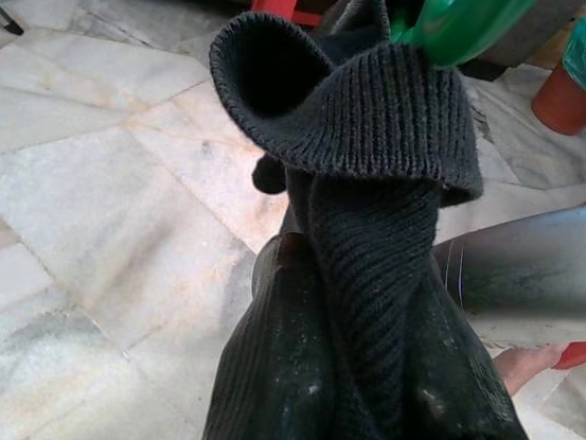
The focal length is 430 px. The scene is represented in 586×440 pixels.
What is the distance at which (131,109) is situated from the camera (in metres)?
1.067

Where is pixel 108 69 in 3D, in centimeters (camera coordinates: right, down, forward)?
(-47.2, -38.6, 111.9)

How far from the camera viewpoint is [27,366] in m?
0.720

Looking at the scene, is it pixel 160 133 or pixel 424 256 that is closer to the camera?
pixel 424 256

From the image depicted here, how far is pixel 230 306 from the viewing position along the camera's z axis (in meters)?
0.863

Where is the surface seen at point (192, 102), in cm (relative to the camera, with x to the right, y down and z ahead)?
(-26.1, -30.6, 113.1)

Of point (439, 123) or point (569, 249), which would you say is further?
point (569, 249)

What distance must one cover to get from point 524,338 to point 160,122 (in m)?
0.972

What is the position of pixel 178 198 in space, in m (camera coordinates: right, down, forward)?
(-0.253, -0.046, 0.964)

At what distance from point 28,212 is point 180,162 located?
1.072ft

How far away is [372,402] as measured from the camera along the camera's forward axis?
5.5cm

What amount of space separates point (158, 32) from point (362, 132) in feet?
4.433

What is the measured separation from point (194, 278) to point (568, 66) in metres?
1.321

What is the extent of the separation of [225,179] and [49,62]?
0.538 metres

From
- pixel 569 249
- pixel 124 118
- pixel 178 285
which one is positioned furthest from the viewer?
pixel 124 118

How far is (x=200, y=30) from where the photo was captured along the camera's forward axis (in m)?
1.291

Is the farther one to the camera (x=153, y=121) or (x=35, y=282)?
(x=153, y=121)

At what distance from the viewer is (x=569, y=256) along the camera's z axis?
0.831 ft

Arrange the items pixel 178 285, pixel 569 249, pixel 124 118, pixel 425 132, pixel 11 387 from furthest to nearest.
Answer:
1. pixel 124 118
2. pixel 178 285
3. pixel 11 387
4. pixel 569 249
5. pixel 425 132

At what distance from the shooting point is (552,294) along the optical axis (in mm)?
259

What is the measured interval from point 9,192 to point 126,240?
255 mm

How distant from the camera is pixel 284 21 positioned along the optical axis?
7.7 centimetres

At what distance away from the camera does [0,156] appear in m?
0.922
